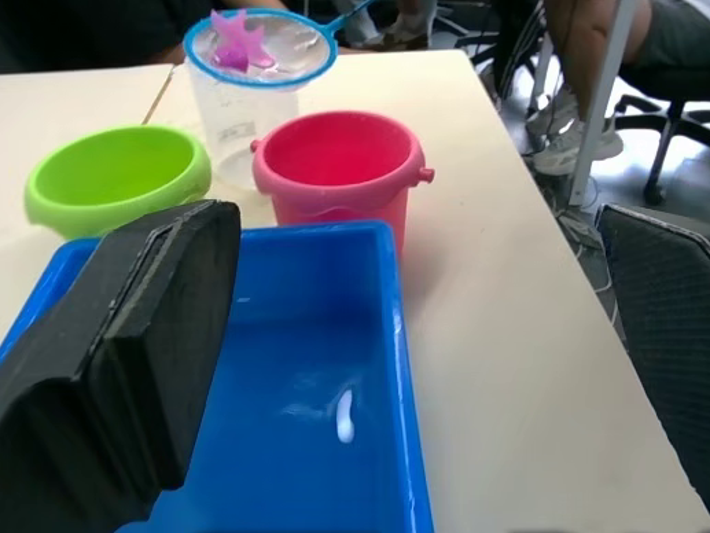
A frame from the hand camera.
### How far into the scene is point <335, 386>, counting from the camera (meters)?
Roughly 0.298 m.

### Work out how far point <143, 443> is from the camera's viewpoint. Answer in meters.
Roughly 0.066 m.

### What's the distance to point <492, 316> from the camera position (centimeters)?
Roughly 34.9 cm.

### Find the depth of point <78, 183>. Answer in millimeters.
Roughly 383 mm.

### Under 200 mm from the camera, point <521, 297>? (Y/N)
N.

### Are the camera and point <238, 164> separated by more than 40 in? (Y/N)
N.

